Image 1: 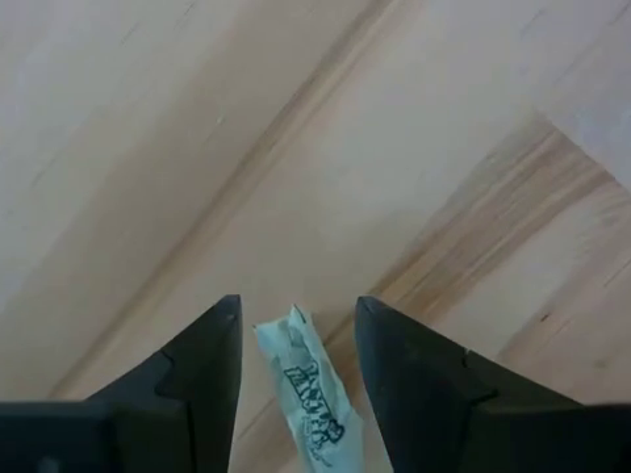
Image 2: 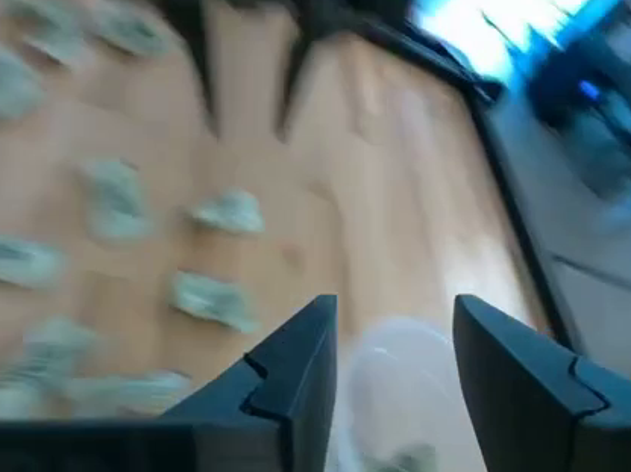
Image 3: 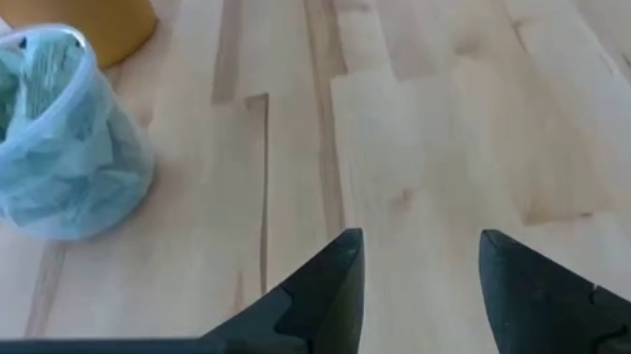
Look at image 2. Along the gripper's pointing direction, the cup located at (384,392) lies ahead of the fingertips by 127 mm.
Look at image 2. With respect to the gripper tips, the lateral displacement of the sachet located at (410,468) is 16 mm right.
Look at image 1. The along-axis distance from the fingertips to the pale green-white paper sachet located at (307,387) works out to 8 mm.
